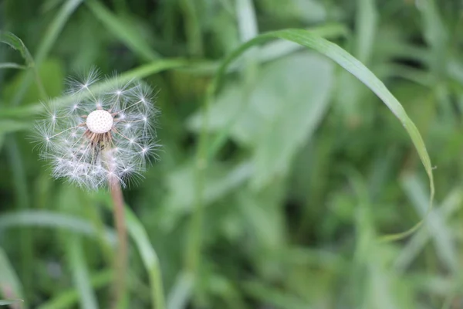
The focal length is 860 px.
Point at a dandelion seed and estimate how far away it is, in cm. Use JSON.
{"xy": [99, 134], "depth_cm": 28.5}
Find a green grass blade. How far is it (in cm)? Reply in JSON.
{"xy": [360, 76], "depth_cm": 29.1}
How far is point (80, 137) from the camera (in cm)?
28.8
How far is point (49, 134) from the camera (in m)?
0.302
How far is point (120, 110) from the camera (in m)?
0.302
